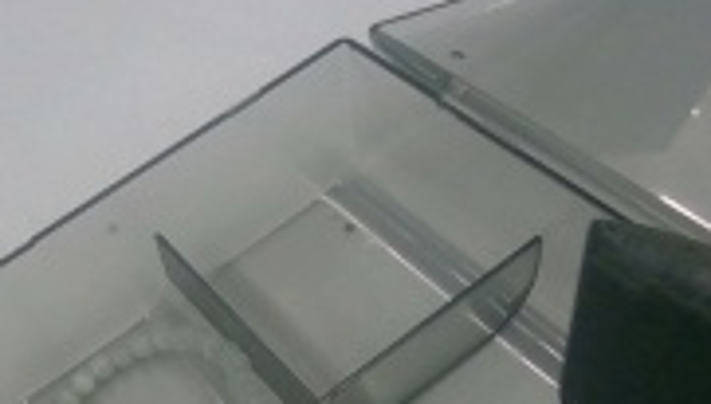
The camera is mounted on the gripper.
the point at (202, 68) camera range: 11 in
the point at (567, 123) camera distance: 10 in
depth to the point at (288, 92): 8 in
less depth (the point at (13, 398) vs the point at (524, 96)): the point at (13, 398)
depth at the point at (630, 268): 4 in
